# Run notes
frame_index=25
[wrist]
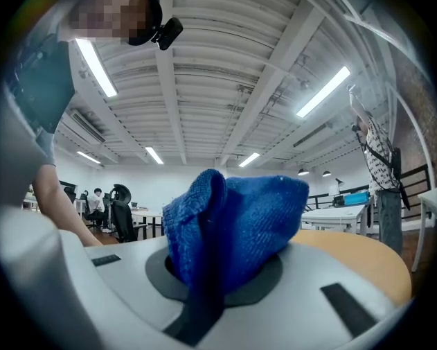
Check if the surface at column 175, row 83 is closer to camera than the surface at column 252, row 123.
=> Yes.
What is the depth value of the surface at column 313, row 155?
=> 3.01 m.
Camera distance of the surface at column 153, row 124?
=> 2.23 m.
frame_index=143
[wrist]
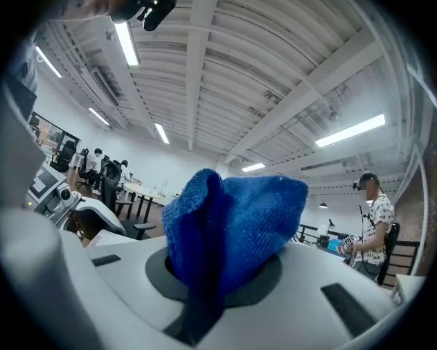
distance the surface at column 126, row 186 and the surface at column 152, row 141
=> 2.49 m.
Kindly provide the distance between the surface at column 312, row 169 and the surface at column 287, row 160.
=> 0.79 m.
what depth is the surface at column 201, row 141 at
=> 3.67 m.
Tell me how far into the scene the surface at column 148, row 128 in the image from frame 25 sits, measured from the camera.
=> 2.34 m.
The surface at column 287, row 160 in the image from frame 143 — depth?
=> 3.00 m.
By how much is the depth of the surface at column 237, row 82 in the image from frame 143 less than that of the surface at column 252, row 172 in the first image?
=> 2.89 m.
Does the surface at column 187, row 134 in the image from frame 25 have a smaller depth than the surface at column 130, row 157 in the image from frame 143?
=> Yes.
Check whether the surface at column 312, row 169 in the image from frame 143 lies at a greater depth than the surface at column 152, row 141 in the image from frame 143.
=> No.
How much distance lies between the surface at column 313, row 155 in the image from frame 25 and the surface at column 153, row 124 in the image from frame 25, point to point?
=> 5.21 m.
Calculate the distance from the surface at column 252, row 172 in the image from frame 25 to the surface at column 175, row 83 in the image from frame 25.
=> 3.88 m.
